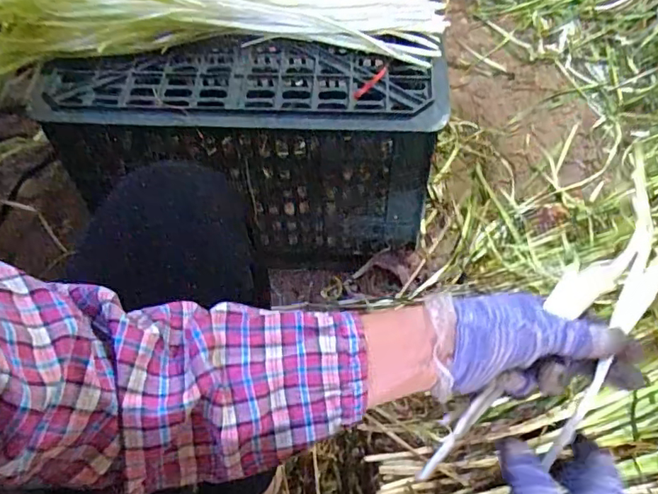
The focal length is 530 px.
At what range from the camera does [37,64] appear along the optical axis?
25.37 inches

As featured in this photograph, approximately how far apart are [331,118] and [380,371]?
339mm

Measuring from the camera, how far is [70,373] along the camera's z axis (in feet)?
0.932

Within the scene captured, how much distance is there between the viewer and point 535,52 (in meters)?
1.136

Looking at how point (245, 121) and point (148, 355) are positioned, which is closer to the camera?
point (148, 355)

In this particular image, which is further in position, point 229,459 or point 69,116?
point 69,116

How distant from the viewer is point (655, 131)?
1002mm

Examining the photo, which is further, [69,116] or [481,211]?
[481,211]

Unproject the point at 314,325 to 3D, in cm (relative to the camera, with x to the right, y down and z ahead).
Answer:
(-1.0, 5.2, 35.3)

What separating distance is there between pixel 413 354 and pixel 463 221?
1.805 feet

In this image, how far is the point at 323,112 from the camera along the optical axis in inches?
24.15

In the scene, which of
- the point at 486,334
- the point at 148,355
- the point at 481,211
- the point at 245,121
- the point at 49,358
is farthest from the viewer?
the point at 481,211

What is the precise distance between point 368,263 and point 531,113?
0.472 meters

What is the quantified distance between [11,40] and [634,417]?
82.6 cm

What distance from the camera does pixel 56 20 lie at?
2.124 feet

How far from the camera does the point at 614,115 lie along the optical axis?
1032mm

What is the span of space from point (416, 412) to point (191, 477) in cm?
31.2

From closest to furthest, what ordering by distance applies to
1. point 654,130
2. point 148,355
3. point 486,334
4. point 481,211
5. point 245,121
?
point 148,355 < point 486,334 < point 245,121 < point 481,211 < point 654,130

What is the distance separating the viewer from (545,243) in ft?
2.709

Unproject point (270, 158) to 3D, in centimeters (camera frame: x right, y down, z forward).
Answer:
(-7.2, -10.8, 65.8)

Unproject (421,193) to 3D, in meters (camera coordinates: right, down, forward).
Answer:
(0.119, -0.069, 0.700)

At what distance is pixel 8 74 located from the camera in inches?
25.92

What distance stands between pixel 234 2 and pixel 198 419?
1.724ft
